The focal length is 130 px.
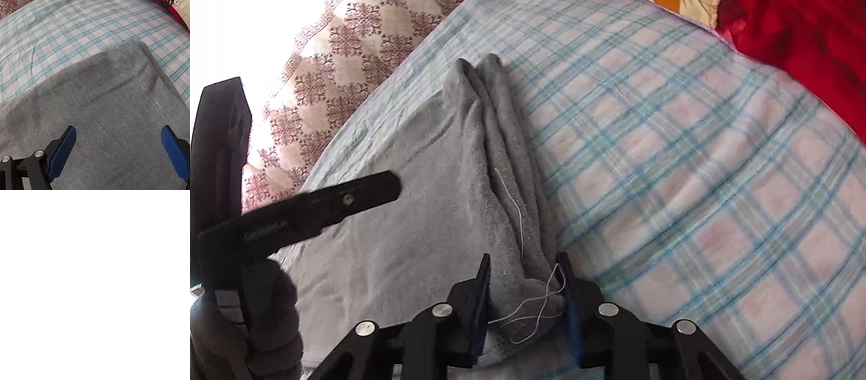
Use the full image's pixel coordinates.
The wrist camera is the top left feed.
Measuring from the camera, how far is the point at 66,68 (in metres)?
0.177

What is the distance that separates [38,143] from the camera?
14.8 cm

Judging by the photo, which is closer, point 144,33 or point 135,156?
point 135,156

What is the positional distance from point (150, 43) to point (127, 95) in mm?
130

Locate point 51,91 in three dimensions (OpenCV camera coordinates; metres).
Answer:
(-0.060, -0.004, 0.167)

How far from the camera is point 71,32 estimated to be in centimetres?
24.6

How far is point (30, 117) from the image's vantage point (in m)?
0.157

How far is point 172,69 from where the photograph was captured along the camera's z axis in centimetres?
19.5

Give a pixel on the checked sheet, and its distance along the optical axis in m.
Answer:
(56, 26), 0.261 m

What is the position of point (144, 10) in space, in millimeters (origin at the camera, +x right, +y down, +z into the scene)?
(121, -226, 268)

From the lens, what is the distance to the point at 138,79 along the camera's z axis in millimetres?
171

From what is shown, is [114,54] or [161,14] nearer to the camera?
[114,54]

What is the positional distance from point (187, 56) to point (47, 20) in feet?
1.129

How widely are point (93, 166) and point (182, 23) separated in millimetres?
344

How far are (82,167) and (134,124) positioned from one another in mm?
87

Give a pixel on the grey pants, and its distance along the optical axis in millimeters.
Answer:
(98,115), 160 millimeters

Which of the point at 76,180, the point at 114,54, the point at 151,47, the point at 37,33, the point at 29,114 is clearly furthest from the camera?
the point at 37,33

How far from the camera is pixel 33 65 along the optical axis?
0.219 meters

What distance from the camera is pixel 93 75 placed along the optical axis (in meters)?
0.175
